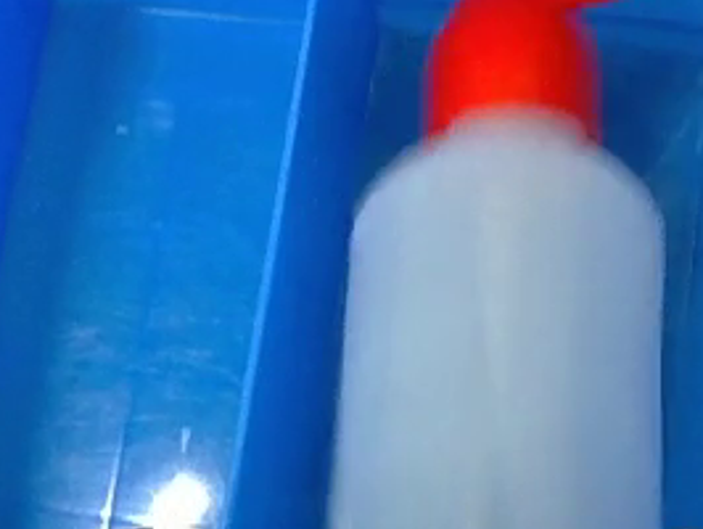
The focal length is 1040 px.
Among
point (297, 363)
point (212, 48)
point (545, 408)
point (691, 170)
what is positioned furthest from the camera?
point (212, 48)

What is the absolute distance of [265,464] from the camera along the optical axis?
18.3 cm

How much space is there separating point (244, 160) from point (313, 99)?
5.8 centimetres

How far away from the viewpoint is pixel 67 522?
23.3 cm

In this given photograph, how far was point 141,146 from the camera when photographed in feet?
0.840

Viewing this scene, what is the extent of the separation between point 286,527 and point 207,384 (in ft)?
0.167

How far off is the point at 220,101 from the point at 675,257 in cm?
11.2

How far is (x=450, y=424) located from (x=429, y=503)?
0.047 ft

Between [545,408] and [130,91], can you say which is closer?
[545,408]

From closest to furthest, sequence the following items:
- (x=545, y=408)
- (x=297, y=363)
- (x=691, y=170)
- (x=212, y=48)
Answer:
(x=545, y=408) < (x=297, y=363) < (x=691, y=170) < (x=212, y=48)

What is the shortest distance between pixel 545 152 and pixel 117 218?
0.368 ft

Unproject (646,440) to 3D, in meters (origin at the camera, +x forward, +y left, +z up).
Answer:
(0.177, -0.052, -0.031)

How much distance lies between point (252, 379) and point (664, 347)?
9.3 cm

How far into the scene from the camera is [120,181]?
25.4 centimetres

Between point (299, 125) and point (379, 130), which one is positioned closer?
point (299, 125)

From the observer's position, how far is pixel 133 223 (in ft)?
0.824

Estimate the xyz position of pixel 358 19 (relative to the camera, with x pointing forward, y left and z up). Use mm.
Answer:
(225, -2, 50)

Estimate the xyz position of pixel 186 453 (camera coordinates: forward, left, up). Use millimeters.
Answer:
(233, 37, -43)

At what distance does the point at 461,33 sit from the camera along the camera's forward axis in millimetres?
204

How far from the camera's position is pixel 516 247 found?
0.179m

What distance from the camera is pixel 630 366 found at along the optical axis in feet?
0.572

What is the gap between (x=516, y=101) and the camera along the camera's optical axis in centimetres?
19.2
